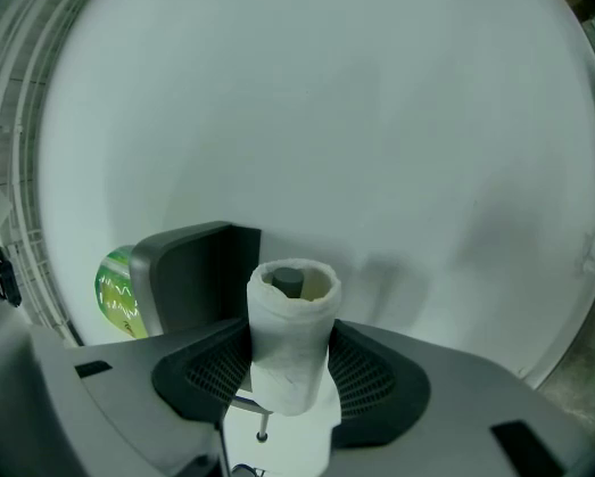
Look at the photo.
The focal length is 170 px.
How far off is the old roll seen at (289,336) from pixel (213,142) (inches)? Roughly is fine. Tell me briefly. Around 6 inches.
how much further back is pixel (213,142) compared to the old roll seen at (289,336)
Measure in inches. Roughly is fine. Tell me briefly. 2 inches more distance.
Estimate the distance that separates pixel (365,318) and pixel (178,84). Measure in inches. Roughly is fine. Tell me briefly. It comes to 12 inches.
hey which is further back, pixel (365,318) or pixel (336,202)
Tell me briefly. Pixel (365,318) is the farther one.
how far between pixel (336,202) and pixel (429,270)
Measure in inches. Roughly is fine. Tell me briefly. About 4 inches apart.
